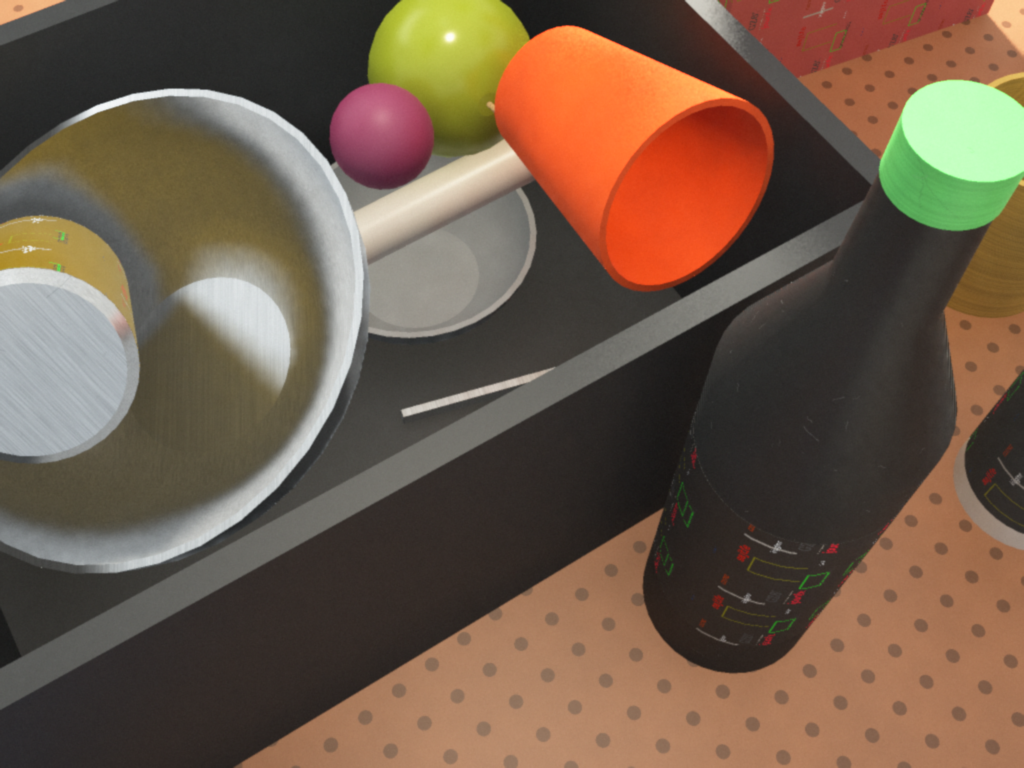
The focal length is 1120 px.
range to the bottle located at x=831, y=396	31.0 cm
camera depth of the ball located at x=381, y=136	44.0 cm
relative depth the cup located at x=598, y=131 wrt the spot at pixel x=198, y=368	-7.1 cm
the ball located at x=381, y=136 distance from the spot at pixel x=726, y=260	18.0 cm
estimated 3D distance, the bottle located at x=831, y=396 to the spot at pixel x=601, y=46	19.3 cm
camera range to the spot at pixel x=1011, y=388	48.6 cm
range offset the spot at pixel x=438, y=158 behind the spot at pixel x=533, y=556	11.4 cm
